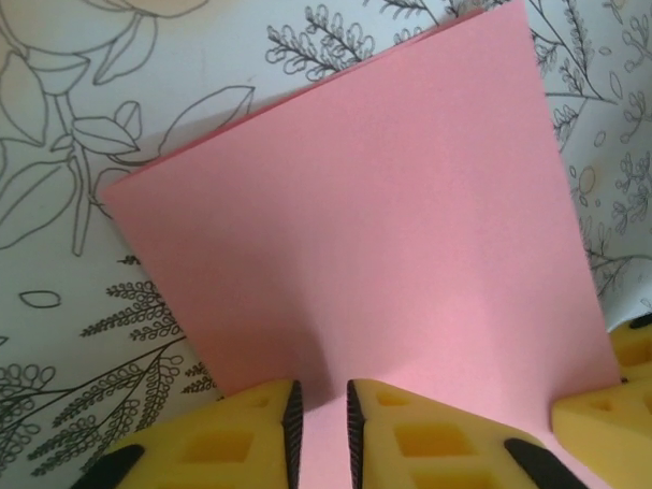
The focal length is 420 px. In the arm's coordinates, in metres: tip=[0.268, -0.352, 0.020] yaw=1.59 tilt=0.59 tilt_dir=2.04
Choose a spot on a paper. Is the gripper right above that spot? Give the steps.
Paper: pixel (351, 234)
Spot straight below the gripper: (322, 394)
Offset right in the picture ≈ 0.007 m
Offset up in the picture ≈ 0.036 m
Picture right, in the arm's axes = (cos(yaw), sin(yaw)) = (cos(1.59), sin(1.59)) = (-0.019, 1.000)
Picture up, in the arm's axes = (-sin(yaw), cos(yaw)) = (-1.000, -0.019)
Move = offset right × picture right + offset up × picture up = 0.007 × (-0.019, 1.000) + 0.036 × (-1.000, -0.019) = (-0.036, 0.006) m
New position = tip + move = (0.268, -0.352) + (-0.036, 0.006) = (0.232, -0.346) m
Length of the move = √((-0.036)² + 0.006²) = 0.036 m
Lined up (within 0.02 m)? 0.036 ≥ 0.02, so no
